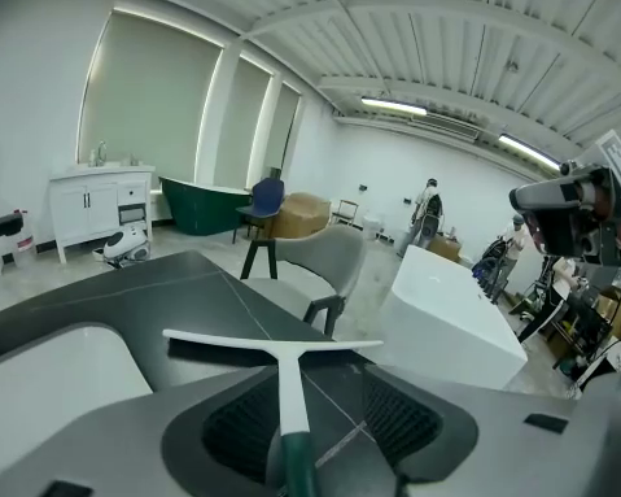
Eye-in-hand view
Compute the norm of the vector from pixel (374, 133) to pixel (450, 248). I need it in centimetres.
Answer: Best guess: 327 centimetres.
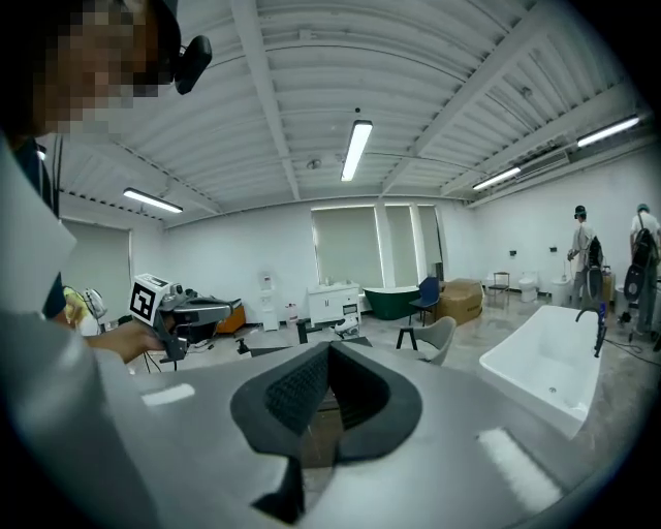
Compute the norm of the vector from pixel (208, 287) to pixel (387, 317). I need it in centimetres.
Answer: Best guess: 424 centimetres.
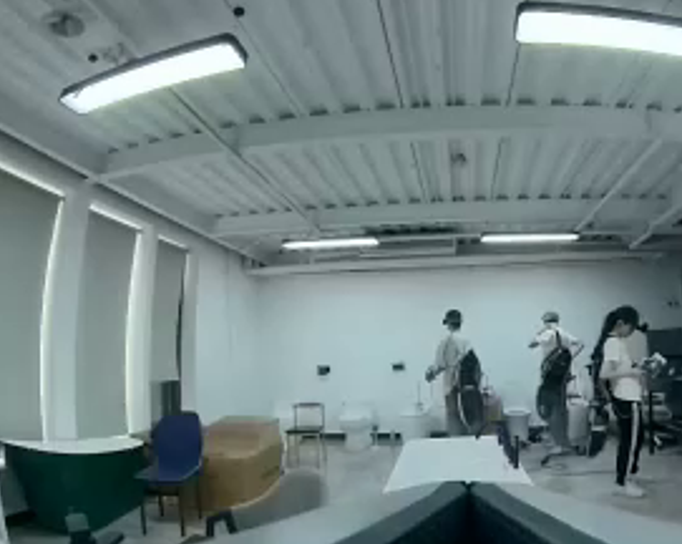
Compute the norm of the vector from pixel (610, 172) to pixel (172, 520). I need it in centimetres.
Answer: Best guess: 506 centimetres.
